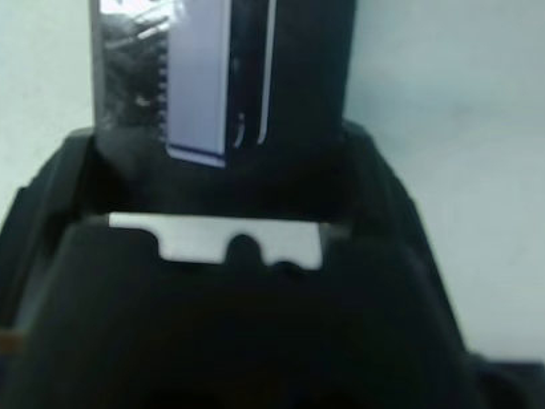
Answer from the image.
Input: How much distance separates the camera from the spot at (489, 64) (cm)? Return JSON.
Output: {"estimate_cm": 13.8}
Input: In terms of depth, which comes first from the camera: the spot at (507, 16) or the spot at (317, 175)? Return JSON.
Output: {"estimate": "spot at (317, 175)"}
Input: Which one is closer to the lens, the spot at (356, 64) or the spot at (77, 210), in this image? Return JSON.
Output: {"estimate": "spot at (77, 210)"}
